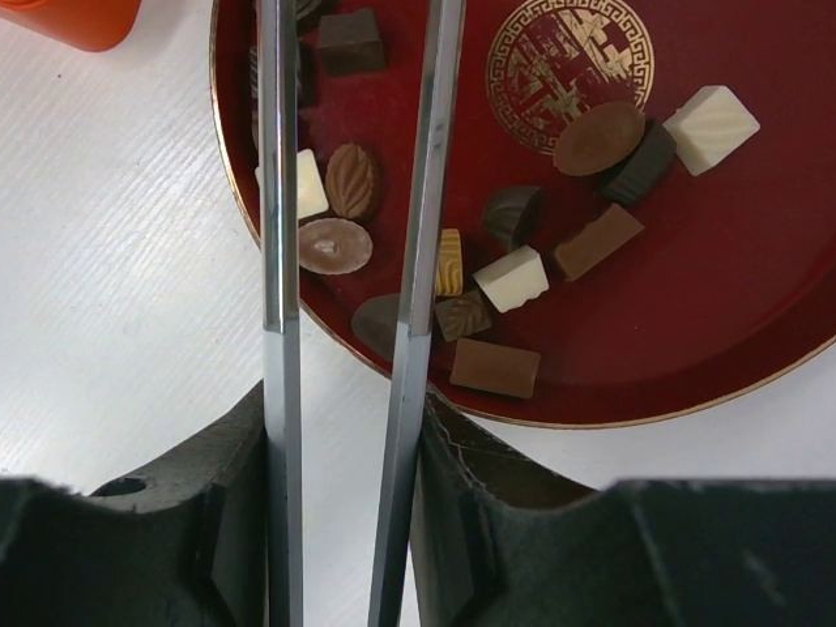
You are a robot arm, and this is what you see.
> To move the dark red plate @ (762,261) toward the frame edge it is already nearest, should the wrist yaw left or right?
left
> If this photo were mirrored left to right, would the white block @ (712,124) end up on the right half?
no
